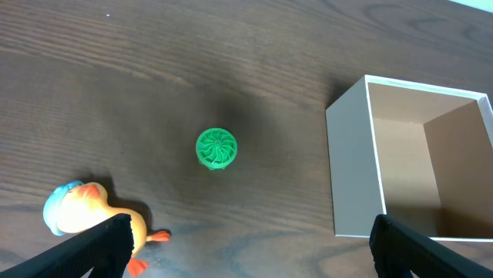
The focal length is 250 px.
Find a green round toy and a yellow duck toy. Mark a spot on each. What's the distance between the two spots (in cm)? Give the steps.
Green round toy: at (216, 146), depth ≈ 30.7 cm
Yellow duck toy: at (75, 209), depth ≈ 24.3 cm
Gap in the image plane ≈ 14.4 cm
Depth gap = 30.7 - 24.3 = 6.4 cm
Total distance = sqrt(gap in the image plane^2 + depth gap^2) = sqrt(14.4^2 + 6.4^2) = 15.8 cm
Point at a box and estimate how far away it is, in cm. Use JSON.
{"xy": [410, 128], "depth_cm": 41.6}
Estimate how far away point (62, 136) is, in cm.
30.4
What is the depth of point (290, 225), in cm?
32.6
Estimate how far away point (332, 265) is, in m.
0.32
